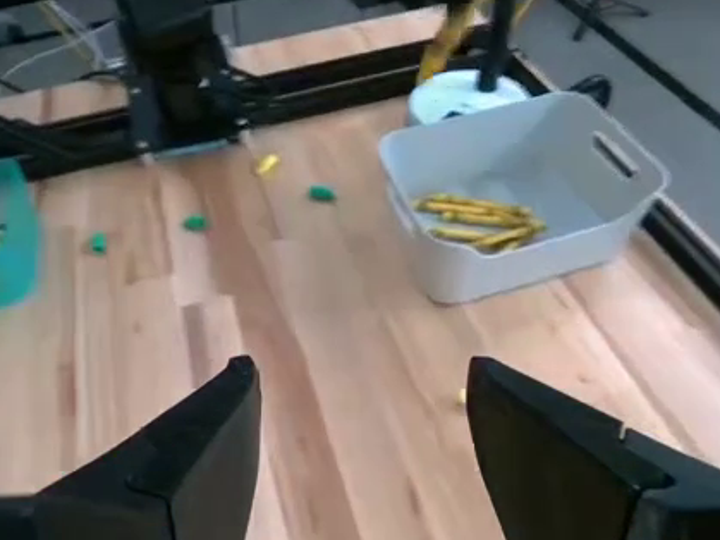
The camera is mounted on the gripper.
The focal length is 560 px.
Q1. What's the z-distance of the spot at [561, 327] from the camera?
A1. 44.2 cm

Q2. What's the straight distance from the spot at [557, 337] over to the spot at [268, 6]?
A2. 252.1 cm

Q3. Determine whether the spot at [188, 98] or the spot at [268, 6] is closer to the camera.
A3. the spot at [188, 98]

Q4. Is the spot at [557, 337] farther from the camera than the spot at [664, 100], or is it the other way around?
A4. the spot at [664, 100]

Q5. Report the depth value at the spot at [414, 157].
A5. 49.0 cm

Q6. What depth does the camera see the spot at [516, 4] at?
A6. 53.8 cm

